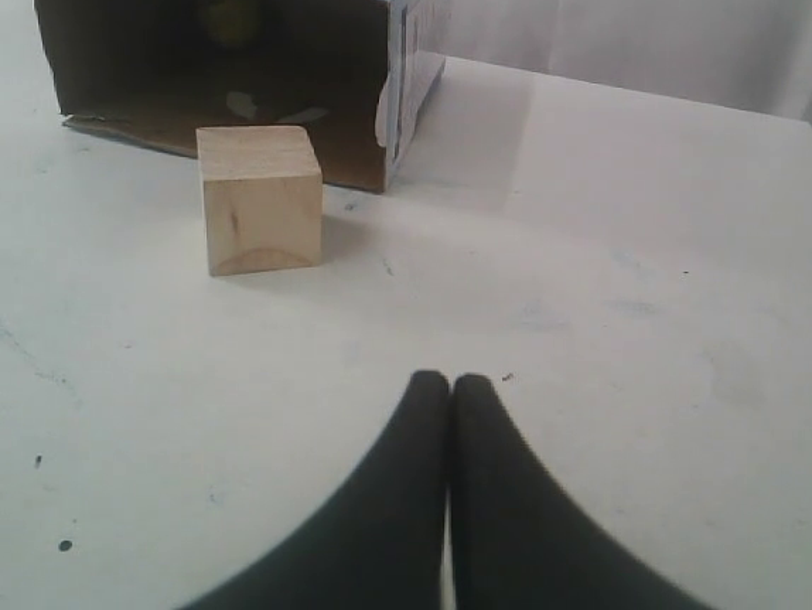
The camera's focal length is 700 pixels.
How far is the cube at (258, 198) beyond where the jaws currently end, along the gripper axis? 249mm in the pointing direction.
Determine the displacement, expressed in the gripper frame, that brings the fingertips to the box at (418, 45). To get to the box at (418, 45): 18mm left, 28mm up and 413mm forward.
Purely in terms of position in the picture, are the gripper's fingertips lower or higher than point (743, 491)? In the picture, the gripper's fingertips appear higher than point (743, 491).
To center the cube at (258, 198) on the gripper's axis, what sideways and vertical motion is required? The alignment correction needed for the cube at (258, 198) in the tool frame is 97mm left and 35mm down.
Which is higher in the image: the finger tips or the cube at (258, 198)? The cube at (258, 198) is higher in the image.
